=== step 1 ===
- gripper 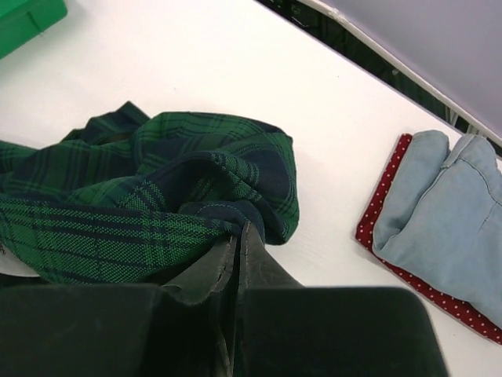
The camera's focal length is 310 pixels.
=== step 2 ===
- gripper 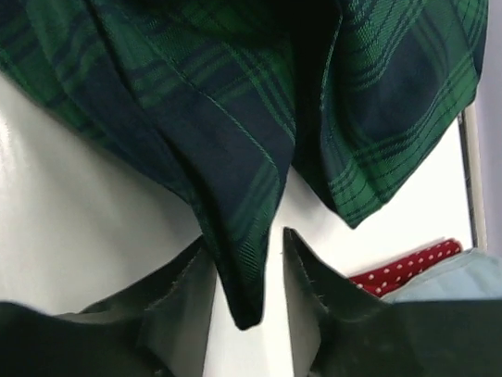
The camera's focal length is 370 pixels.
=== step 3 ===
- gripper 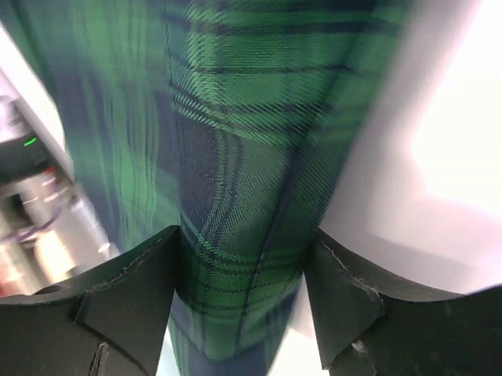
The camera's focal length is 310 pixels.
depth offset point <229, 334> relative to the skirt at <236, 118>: 4.0 cm
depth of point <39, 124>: 40.2 cm
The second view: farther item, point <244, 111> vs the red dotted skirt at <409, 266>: The red dotted skirt at <409, 266>
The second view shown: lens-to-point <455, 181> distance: 39.2 cm
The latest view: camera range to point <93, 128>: 20.2 cm
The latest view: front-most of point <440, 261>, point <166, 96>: Point <440, 261>
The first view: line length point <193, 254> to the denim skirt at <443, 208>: 35.3 cm
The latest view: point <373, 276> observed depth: 8.3 cm
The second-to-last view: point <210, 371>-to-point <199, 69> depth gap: 2.4 cm
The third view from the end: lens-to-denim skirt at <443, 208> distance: 37.6 cm
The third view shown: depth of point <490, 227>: 8.7 cm
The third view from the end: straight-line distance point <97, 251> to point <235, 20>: 44.1 cm
